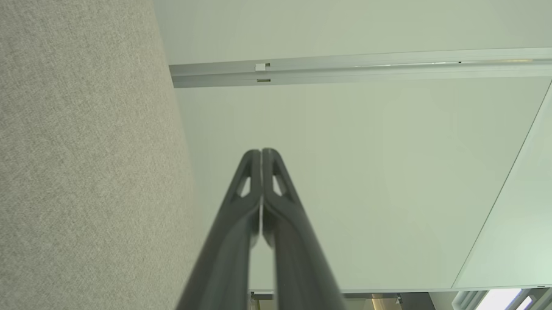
further back: the spot at (351,65) or the spot at (452,264) - The spot at (452,264)
camera range to the spot at (463,59) - 27.0 inches
est. distance the spot at (452,264) to the spot at (139,203) - 46.6 inches
distance from camera to the spot at (362,112) - 31.2 inches
more distant of the spot at (461,275) / the spot at (180,189) - The spot at (461,275)
